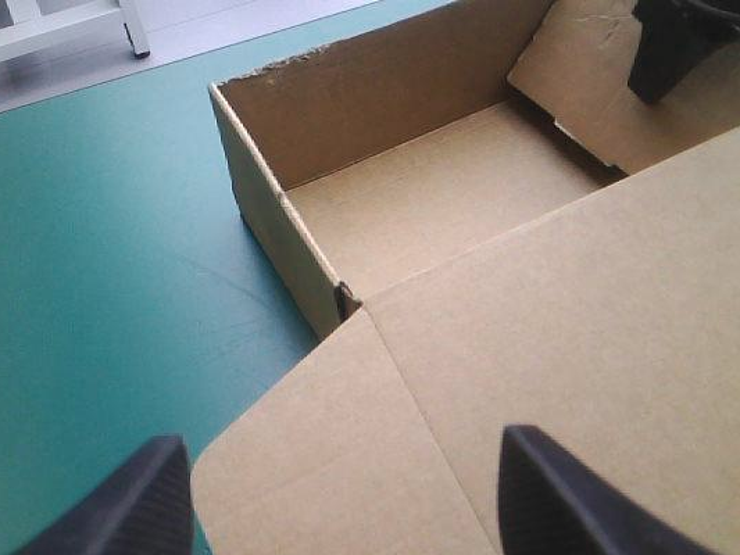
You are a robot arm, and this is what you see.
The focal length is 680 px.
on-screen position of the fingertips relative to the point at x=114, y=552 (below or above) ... above
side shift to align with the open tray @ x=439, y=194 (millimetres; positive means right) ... +71
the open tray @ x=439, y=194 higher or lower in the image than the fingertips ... higher
